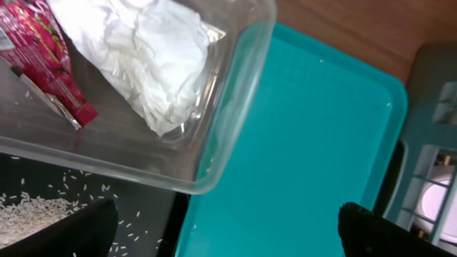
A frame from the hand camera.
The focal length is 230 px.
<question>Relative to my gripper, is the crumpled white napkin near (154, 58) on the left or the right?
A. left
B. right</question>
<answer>A</answer>
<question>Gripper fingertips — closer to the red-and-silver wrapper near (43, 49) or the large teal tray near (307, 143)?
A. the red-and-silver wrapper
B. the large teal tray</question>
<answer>A</answer>
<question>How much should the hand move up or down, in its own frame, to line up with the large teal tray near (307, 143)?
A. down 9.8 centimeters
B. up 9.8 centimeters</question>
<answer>A</answer>
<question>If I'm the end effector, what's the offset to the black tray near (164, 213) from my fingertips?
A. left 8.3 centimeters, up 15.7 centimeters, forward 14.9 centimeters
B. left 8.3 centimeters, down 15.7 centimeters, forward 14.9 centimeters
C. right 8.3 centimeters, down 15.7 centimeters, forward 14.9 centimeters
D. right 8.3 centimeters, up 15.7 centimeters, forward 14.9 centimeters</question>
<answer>B</answer>
